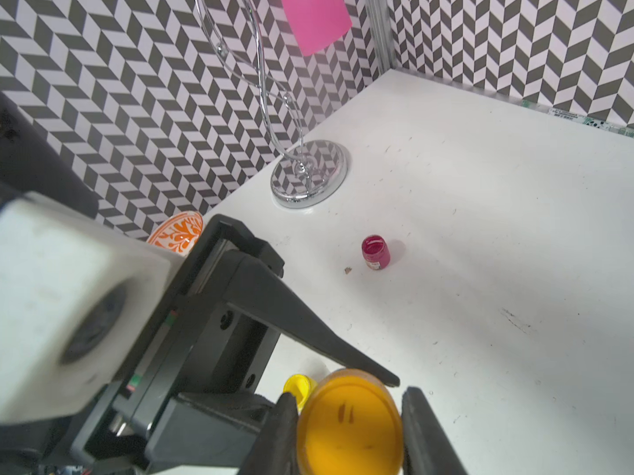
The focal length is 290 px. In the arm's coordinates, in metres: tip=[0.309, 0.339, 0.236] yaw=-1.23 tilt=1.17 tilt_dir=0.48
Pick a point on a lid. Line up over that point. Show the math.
Lid: at (349, 443)
Going straight down, the gripper lands at: (348, 409)
Gap right in the image ≈ -0.001 m
Gap up in the image ≈ -0.008 m
Image right, in the arm's axes = (cos(yaw), sin(yaw)) = (cos(-1.23), sin(-1.23)) = (0.334, -0.942)
Image up, in the arm's axes = (-sin(yaw), cos(yaw)) = (0.942, 0.334)
Move = gap right · image right + gap up · image up = -0.001 · (0.334, -0.942) + (-0.008) · (0.942, 0.334) = (-0.008, -0.002) m
Target = tip + move = (0.309, 0.339) + (-0.008, -0.002) = (0.301, 0.337) m
Length of the move = √((-0.008)² + (-0.002)²) = 0.008 m
Lined up to begin with (within 0.02 m)? 0.008 < 0.02, so yes
